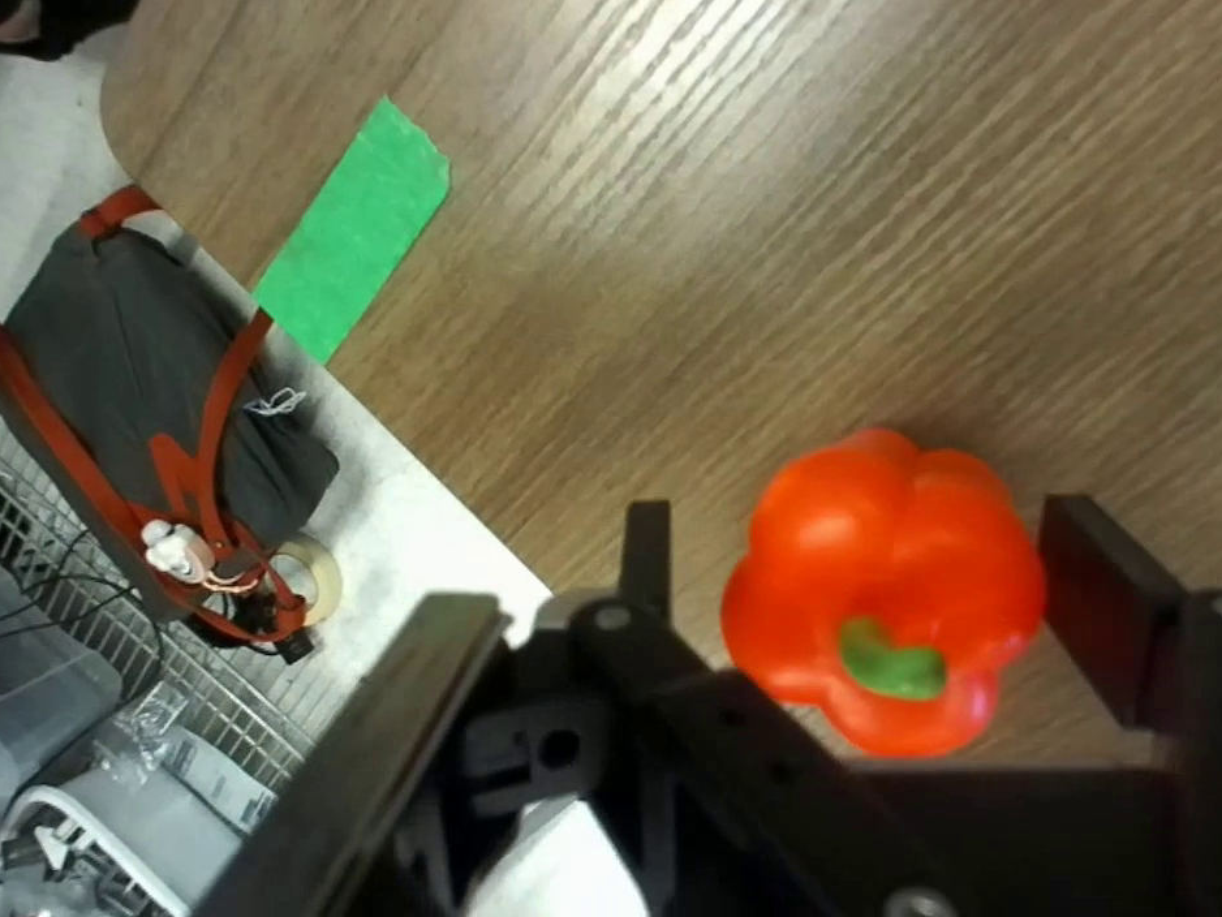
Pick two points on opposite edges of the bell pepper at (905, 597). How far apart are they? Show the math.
Real size: about 4.8 cm
Edges: (754, 517), (1015, 655)
Size in pixels = sqrt((1015 - 754)^2 + (655 - 517)^2) = 295 px
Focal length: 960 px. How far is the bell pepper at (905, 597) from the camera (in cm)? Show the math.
Distance from the camera = focal length * real size / size in pixels = 960 * 4.8 / 295 = 15.6 cm
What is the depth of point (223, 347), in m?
1.014
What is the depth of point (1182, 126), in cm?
16.5
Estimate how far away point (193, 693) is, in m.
1.178
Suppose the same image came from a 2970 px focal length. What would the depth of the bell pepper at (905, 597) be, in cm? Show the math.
Distance from the camera = focal length * real size / size in pixels = 2970 * 4.8 / 295 = 48.3 cm
